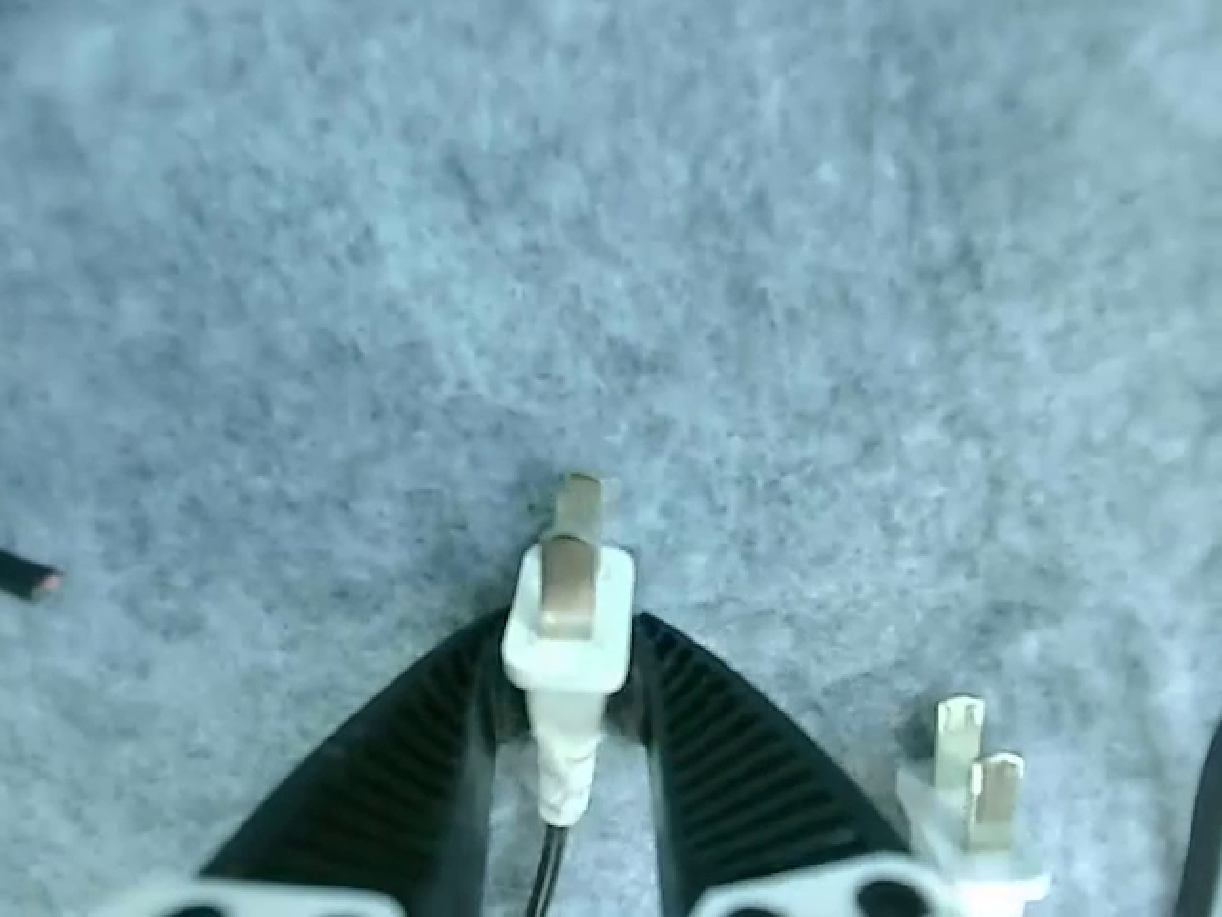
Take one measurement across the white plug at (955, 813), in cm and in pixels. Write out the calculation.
Real size ≈ 1.6 cm
Opposite edges: (910, 823), (1016, 800)
Apparent size = √((1016 − 910)² + (823 − 800)²) = 108 px
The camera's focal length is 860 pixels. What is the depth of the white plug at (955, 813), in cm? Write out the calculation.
Depth = focal length × real size ÷ apparent size = 860 × 1.6 ÷ 108 = 12.7 cm
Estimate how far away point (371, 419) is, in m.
0.110
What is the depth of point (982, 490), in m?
0.117
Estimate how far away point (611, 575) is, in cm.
11.1
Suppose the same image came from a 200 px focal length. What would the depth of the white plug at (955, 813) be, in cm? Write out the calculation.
Depth = focal length × real size ÷ apparent size = 200 × 1.6 ÷ 108 = 3.0 cm
